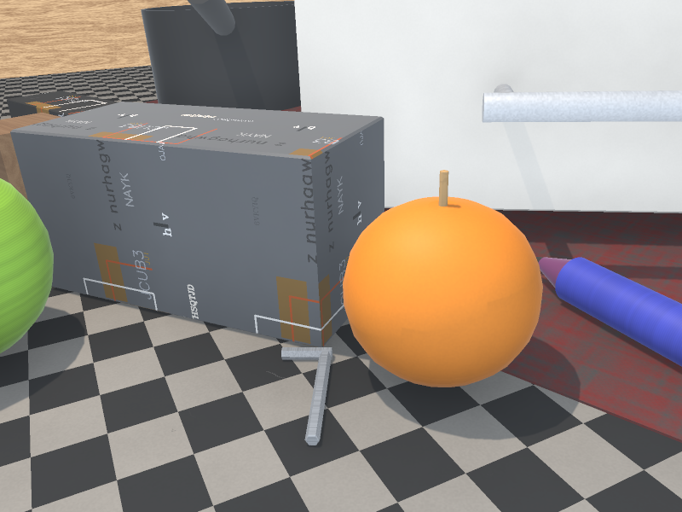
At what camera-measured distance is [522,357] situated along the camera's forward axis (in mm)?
201

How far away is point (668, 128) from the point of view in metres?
0.254

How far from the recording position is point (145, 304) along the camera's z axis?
0.782 feet

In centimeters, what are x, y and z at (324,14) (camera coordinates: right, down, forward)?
(-0.7, -10.1, 25.5)

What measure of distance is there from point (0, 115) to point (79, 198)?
19.33 inches

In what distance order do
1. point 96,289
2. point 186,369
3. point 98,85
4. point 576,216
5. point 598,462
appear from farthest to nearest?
1. point 98,85
2. point 576,216
3. point 96,289
4. point 186,369
5. point 598,462

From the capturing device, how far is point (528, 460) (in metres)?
0.159

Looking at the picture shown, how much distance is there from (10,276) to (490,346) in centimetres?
14.6

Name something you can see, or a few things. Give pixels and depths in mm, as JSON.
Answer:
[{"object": "hex key", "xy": [318, 386], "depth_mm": 185}, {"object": "box", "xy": [208, 209], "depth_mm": 205}]

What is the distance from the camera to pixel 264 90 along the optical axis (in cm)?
57.9

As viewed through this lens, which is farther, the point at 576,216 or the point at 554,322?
the point at 576,216

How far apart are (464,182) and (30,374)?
190 millimetres

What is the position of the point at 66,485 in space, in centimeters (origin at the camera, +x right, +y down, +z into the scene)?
(-7.1, 5.9, 15.7)

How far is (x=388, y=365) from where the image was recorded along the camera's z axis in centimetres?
17.5

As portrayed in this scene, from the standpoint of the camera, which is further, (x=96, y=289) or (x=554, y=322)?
(x=96, y=289)

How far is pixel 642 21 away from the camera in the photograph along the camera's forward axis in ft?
0.783

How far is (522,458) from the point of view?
6.30 inches

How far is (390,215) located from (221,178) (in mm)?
59
